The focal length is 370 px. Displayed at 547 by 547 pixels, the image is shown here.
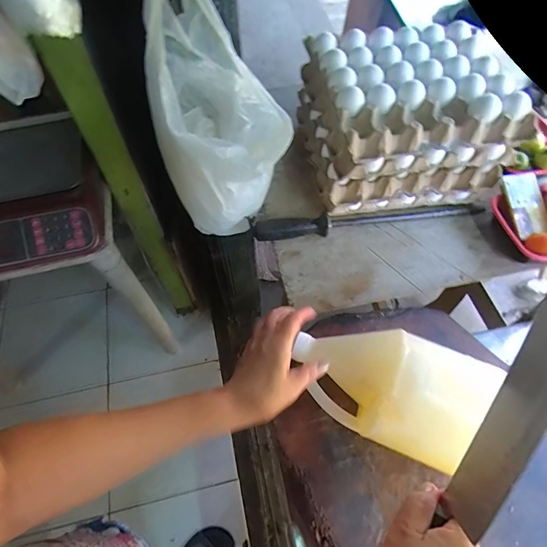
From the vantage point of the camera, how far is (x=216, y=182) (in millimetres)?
522

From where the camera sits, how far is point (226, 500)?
1.11 m

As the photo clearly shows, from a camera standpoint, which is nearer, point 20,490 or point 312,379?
point 20,490

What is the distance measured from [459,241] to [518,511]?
1.308ft

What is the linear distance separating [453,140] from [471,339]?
0.31m

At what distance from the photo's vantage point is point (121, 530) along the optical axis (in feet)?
1.80

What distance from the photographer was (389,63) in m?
0.59

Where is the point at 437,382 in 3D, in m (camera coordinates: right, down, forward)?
(0.186, 0.125, 0.423)

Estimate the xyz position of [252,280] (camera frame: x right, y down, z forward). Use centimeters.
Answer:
(-6.7, 2.2, 121.4)

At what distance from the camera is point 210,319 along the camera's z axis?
4.488 ft

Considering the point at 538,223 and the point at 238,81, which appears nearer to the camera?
the point at 238,81

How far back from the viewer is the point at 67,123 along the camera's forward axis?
803 millimetres

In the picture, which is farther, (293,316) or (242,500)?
(242,500)

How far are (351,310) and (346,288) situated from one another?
0.04 metres

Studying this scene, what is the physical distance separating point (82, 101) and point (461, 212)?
0.70 meters

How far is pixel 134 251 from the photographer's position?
1.53m

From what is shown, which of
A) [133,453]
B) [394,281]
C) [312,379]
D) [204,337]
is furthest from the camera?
[204,337]

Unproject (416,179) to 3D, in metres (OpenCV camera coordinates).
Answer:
(0.237, -0.155, 0.615)

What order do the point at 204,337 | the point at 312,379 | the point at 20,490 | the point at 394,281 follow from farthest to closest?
the point at 204,337, the point at 394,281, the point at 312,379, the point at 20,490

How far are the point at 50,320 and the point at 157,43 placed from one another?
50.73 inches

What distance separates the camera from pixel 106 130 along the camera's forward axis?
73.8 cm

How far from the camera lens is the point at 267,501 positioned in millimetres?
1170

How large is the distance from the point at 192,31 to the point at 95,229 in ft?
1.31
